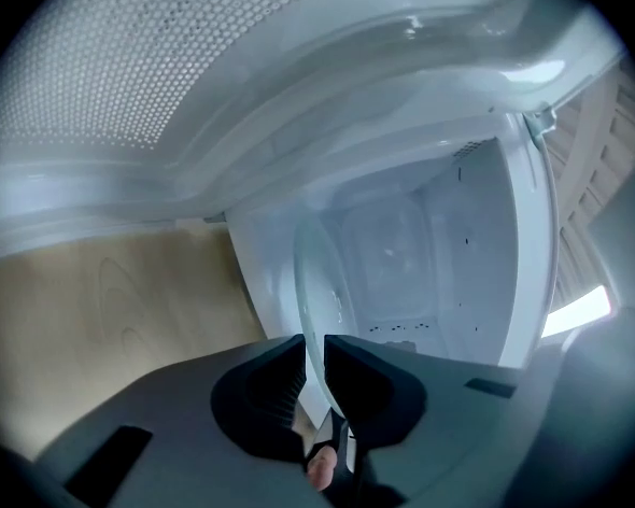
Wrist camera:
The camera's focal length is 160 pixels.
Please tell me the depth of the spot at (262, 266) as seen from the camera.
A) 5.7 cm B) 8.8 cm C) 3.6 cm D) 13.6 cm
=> D) 13.6 cm
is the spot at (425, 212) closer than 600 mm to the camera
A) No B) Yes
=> B) Yes
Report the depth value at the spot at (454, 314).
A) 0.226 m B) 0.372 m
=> A) 0.226 m
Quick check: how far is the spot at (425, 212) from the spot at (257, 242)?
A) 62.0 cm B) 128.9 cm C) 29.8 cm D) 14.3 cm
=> C) 29.8 cm
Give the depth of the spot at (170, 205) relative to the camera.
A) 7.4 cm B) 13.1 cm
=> A) 7.4 cm
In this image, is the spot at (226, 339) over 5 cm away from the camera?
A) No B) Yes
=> B) Yes
